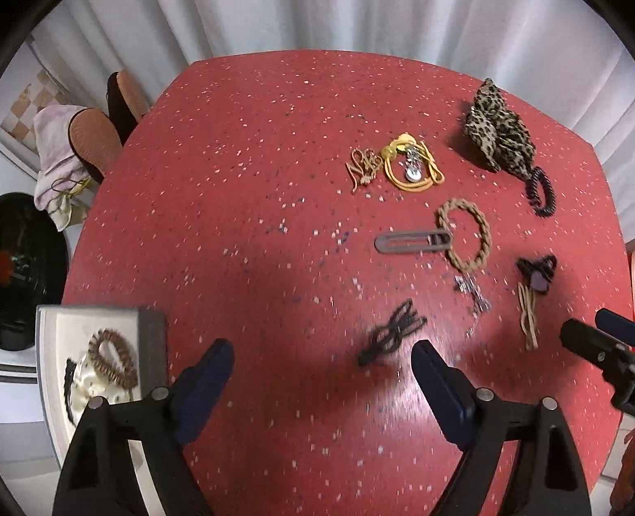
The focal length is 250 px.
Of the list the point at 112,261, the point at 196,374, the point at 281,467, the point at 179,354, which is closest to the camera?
the point at 196,374

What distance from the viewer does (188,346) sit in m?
0.167

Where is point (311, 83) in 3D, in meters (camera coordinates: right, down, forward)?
(-0.008, -0.210, 0.253)

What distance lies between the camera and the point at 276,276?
7.07 inches

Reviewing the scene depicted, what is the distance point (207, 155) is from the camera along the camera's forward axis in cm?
22.5

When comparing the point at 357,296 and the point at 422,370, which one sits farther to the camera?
the point at 357,296

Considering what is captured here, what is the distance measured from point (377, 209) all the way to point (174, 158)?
217mm

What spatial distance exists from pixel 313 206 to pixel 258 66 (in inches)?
10.31

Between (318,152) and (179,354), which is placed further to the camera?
(318,152)

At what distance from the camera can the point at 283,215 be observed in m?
0.194

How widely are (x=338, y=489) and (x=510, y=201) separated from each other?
0.288 meters

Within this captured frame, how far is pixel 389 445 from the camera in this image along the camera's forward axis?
13.5cm

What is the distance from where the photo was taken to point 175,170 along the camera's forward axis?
223mm

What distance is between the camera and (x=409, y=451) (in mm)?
132

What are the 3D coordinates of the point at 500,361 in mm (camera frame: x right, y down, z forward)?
(141, 77, 146)

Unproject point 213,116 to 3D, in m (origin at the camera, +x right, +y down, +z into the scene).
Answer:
(-0.122, -0.167, 0.246)

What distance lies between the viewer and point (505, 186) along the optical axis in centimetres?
19.2

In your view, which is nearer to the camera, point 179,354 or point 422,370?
point 422,370

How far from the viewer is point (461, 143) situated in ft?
0.690

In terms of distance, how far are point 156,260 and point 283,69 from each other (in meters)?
0.283

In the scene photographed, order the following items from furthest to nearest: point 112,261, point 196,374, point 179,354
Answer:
point 112,261
point 179,354
point 196,374

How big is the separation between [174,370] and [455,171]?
0.963ft

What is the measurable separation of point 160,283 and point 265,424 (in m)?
0.141
